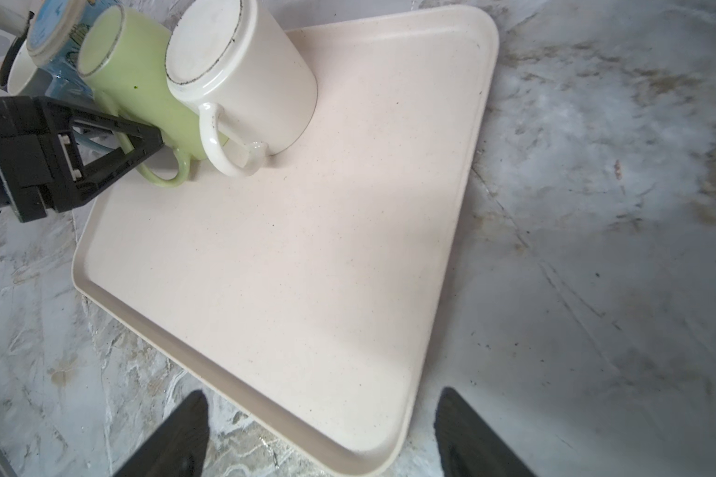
How far is the white mug at 240,76 from me, looking through this camera? In m, please. Number only.
Answer: 0.187
Width of the white mug at 240,76 please. In m, please. Number only.
Answer: 0.075
Estimate the true distance between the white mug at 240,76 and the beige tray at 274,275. In m, please. Number only.
Answer: 0.124
checking depth order, the beige tray at 274,275 or the handle at 209,109 nearer the camera?
Answer: handle
